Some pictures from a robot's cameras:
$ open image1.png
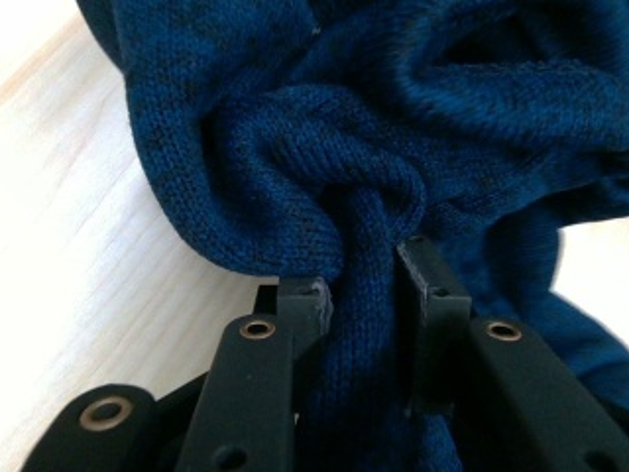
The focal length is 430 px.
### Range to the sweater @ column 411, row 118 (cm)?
9.2 cm

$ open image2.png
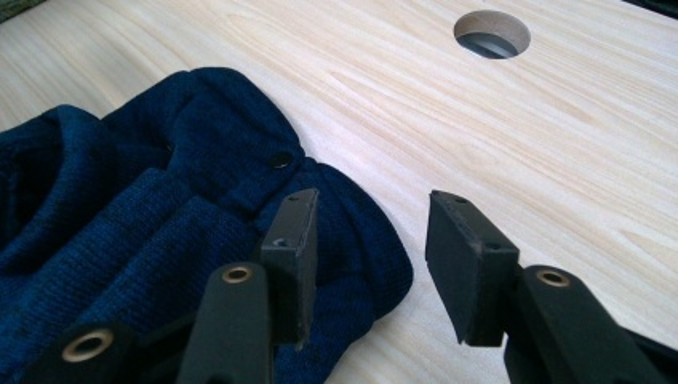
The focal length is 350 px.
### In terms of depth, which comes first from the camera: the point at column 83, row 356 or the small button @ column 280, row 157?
the point at column 83, row 356

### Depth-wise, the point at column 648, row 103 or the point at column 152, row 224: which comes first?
the point at column 152, row 224

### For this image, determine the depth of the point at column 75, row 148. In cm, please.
13.7 cm

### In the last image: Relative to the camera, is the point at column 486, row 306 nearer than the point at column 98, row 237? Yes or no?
yes

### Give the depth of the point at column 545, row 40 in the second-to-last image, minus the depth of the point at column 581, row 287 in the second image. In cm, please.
4.2 cm

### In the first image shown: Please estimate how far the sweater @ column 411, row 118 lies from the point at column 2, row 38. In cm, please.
16.5 cm

